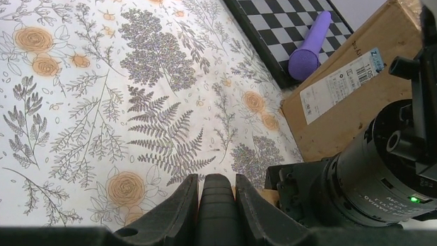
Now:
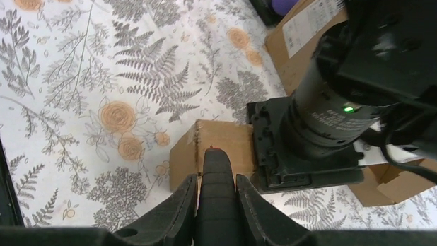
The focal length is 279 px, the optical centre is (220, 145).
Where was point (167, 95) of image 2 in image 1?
[179, 164]
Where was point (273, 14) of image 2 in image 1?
[289, 78]
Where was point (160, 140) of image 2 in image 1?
hidden
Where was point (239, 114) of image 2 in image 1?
[254, 183]
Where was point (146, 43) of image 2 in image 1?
[161, 108]
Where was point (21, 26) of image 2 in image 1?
[35, 92]
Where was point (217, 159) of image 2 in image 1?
moved
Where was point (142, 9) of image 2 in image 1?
[158, 73]
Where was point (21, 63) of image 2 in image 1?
[30, 131]
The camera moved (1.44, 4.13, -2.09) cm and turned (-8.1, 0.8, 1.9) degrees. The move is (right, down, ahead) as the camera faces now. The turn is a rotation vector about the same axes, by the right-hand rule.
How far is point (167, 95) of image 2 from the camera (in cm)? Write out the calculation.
Match in image 1: (179, 164)
Lens distortion: small
Without the rotation = (179, 164) rotated by (8.1, -0.8, -1.9) degrees = (175, 126)
Disparity in y = 126 - 95 = 31 px
Pixels from centre = 126 - 145 = -19 px
Depth = (focal length * move down - pixels from centre * move ahead) / disparity = (279 * 4.13 - (-19) * (-2.09)) / 31 = (1152.27 - 39.71) / 31 = 1112.56 / 31 = 35.9 cm
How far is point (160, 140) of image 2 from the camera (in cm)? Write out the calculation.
Match in image 1: hidden, so can't triangulate
Estimated depth ≈ 33.7 cm
